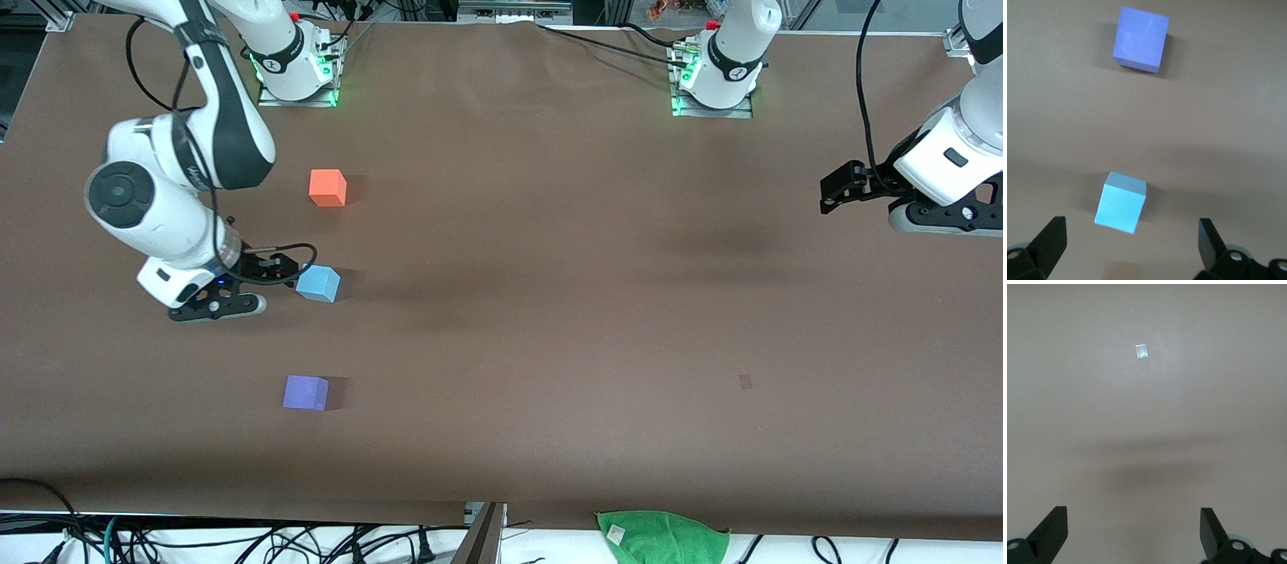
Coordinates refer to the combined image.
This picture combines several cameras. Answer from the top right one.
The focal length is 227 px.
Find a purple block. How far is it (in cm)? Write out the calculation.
Location: (1140, 38)
Edges: (1116, 35), (1164, 45)
Apparent size = √((1164 − 1116)² + (45 − 35)²) = 49 px
Actual size ≈ 6.0 cm
Distance from the camera = focal length × actual size ÷ apparent size = 227 × 6.0 ÷ 49 = 27.8 cm
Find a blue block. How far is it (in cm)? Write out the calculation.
Location: (1120, 200)
Edges: (1114, 228), (1129, 176)
Apparent size = √((1129 − 1114)² + (228 − 176)²) = 54 px
Actual size ≈ 8.1 cm
Distance from the camera = focal length × actual size ÷ apparent size = 227 × 8.1 ÷ 54 = 34.0 cm
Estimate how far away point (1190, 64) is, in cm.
34.0
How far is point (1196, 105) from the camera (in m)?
0.35
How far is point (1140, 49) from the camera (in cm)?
27.9
